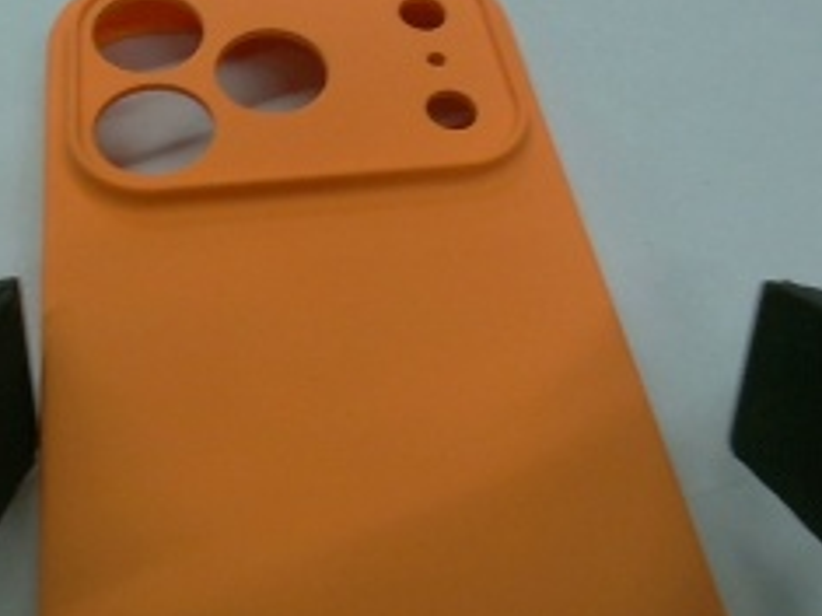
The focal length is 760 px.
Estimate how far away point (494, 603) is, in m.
0.082
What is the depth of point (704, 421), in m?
0.105
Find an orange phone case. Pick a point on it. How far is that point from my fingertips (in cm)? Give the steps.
Where the fingertips would meet: at (373, 344), depth ≈ 11.2 cm
Orange phone case: at (334, 390), depth ≈ 9.3 cm
Ahead = object depth - fingertip depth = 9.3 - 11.2 = -1.9 cm
Right of the fingertips ≈ -0.7 cm
Down from the fingertips ≈ 0.4 cm
Total distance = √(ahead² + right² + down²) = √((-1.9)² + (-0.7)² + 0.4²) = 2.1 cm
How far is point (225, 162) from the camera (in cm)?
10.6
